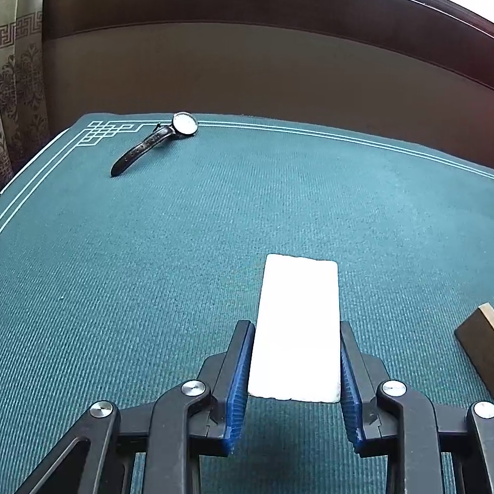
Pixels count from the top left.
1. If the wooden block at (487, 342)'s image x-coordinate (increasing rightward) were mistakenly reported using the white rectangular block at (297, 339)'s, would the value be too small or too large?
too small
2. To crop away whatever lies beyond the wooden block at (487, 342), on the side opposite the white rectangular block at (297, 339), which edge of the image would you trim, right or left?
right
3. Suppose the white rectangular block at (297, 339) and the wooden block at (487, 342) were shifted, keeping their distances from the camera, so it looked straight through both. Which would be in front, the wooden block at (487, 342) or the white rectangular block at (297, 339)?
the white rectangular block
